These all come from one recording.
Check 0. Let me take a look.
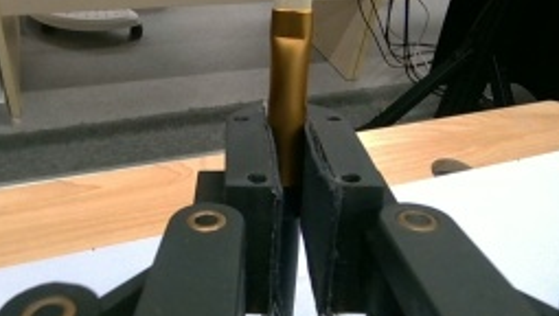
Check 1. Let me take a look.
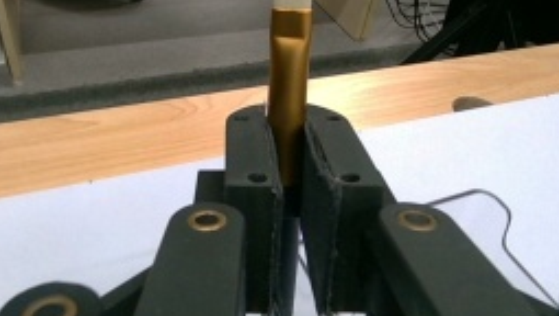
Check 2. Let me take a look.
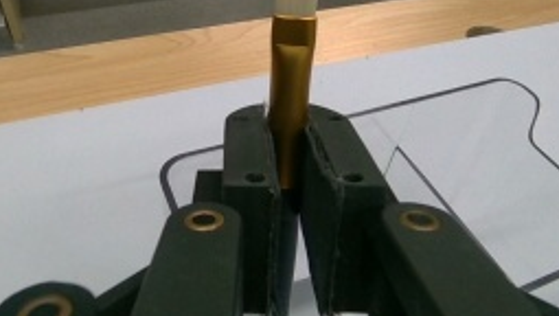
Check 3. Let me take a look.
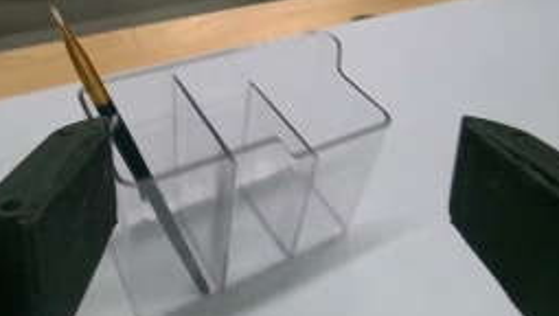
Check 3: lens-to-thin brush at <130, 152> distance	0.6 ft.
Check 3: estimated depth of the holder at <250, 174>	0.6 ft.
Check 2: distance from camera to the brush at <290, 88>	0.3 ft.
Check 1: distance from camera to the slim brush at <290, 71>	0.3 ft.
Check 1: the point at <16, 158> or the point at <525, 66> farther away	The point at <525, 66>.
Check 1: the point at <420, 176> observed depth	1.1 ft.
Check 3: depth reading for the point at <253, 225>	0.7 ft.
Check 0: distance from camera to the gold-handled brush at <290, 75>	0.3 ft.
